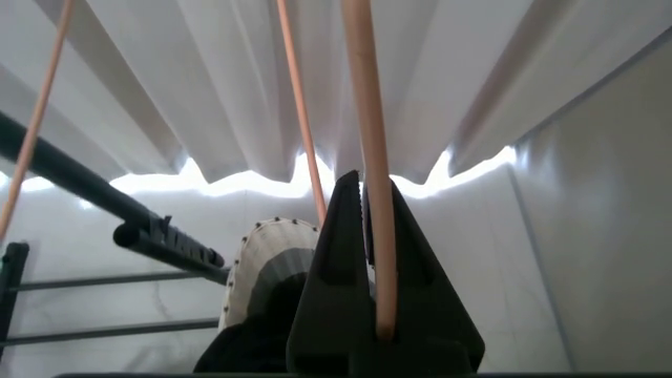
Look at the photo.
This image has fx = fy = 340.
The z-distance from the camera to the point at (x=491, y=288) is 106.7cm.
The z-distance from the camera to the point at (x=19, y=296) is 95.8cm.
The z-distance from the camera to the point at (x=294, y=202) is 110.8cm.
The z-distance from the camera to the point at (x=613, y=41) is 70.8cm.
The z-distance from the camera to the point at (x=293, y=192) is 110.9cm.
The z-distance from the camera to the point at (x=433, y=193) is 116.1cm.
